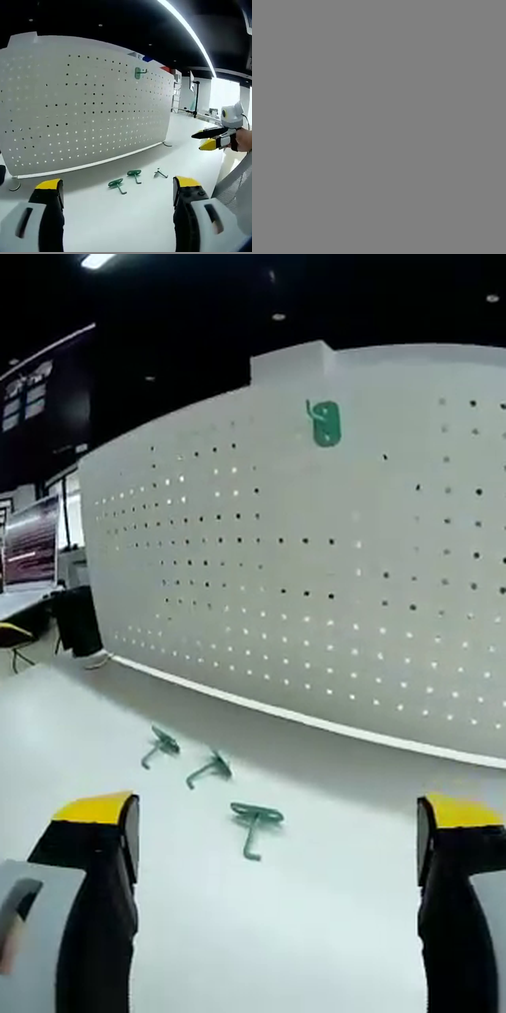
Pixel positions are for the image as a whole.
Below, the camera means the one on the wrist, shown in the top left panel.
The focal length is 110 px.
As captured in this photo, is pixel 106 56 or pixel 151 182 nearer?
pixel 106 56

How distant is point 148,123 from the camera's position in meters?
0.466

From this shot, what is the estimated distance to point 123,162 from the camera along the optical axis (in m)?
0.387

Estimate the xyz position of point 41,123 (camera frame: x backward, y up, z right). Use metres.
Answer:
(-0.218, 0.008, -0.208)

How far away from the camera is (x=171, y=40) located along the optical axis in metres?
2.318

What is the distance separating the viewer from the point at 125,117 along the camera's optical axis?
0.379m

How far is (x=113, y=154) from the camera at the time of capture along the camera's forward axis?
39.2cm

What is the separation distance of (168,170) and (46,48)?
0.528 metres

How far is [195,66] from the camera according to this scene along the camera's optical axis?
3.602 metres

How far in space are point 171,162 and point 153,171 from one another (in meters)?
0.108

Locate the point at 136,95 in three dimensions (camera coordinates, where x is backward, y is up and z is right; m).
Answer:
(-0.382, 0.106, 0.037)

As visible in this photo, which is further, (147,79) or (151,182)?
(147,79)

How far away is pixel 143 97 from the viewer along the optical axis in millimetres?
407

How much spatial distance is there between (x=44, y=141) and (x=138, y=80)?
0.353 meters

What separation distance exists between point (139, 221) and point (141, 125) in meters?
0.340

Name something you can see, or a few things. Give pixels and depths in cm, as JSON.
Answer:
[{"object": "white pegboard", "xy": [84, 100], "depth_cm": 27.5}]

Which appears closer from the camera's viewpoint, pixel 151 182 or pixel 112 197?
pixel 112 197

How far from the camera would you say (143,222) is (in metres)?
0.167
